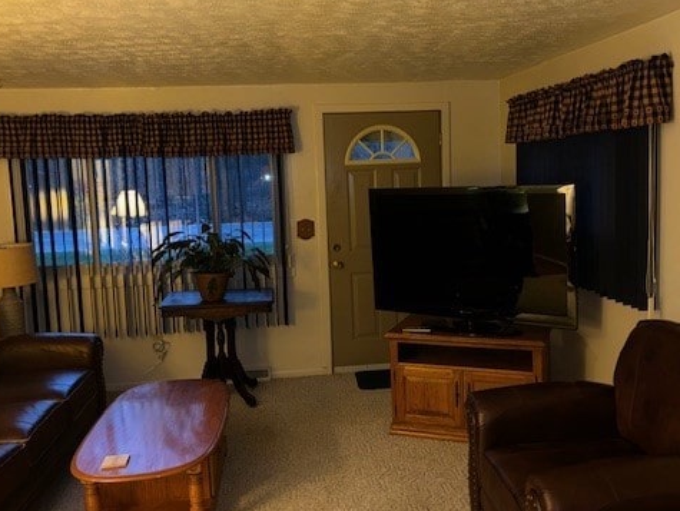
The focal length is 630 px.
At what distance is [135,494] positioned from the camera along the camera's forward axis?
9.39 feet

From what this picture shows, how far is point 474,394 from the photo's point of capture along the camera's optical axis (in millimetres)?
2639

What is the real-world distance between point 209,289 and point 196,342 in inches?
30.3

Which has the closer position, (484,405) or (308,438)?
(484,405)

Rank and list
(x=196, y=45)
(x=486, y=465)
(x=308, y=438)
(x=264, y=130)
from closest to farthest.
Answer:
(x=486, y=465), (x=196, y=45), (x=308, y=438), (x=264, y=130)

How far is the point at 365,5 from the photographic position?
92.2 inches

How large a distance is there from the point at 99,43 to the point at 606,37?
246 cm

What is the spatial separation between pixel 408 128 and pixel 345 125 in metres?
0.46

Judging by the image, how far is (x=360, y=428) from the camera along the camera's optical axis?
3788 mm

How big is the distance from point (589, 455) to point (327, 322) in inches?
104

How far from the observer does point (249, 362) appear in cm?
475

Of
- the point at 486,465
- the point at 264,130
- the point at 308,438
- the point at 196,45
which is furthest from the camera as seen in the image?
the point at 264,130

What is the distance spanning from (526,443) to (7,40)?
2809mm

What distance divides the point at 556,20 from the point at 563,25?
11cm

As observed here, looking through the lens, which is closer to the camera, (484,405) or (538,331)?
(484,405)

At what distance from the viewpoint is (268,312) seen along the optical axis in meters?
4.37

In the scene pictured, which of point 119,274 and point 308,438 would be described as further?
point 119,274

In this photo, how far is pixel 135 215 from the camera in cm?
445

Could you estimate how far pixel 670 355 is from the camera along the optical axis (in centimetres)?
225

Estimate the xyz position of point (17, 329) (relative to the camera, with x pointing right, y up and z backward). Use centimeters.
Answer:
(-206, -47, -414)

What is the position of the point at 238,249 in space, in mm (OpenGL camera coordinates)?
(-681, 40, -4266)

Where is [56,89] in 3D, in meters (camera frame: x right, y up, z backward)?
(-1.92, 1.13, -4.33)

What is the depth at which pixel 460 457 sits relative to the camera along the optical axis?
335cm
